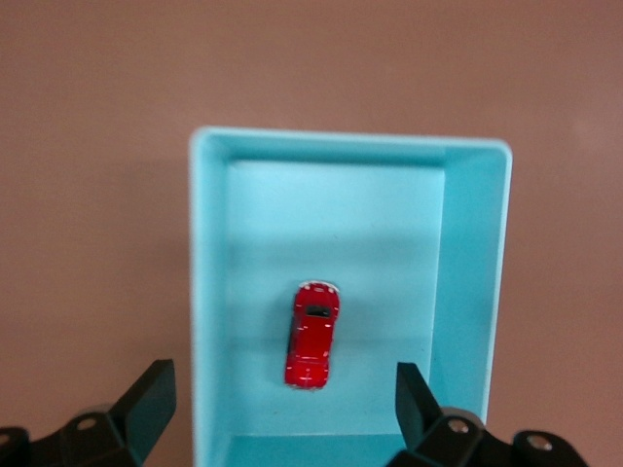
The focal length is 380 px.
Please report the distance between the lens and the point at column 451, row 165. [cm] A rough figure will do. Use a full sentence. The z-distance from the camera to the point at column 451, row 165 is 38 centimeters.
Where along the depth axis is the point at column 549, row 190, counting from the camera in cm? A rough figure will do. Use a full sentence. As far as I can tell, the point at column 549, row 190 is 40 centimeters from the camera.
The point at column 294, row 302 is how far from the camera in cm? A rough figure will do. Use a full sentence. The point at column 294, row 302 appears at a camera distance of 38 centimeters.
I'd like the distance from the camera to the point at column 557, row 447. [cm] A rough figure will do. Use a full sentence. Looking through the camera, the point at column 557, row 447 is about 9 centimeters away.
